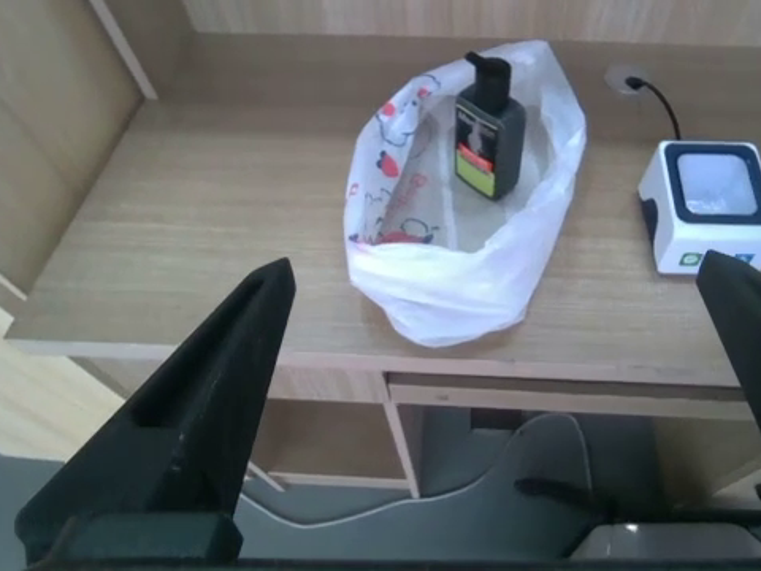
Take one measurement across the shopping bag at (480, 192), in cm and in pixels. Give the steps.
Real size ≈ 19.4 cm
Edge pixels: (352, 160), (564, 213)
Size in the image = √((564 - 352)² + (213 - 160)²) = 219 px
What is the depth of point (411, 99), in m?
0.55
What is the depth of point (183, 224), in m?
0.52
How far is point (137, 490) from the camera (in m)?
0.07
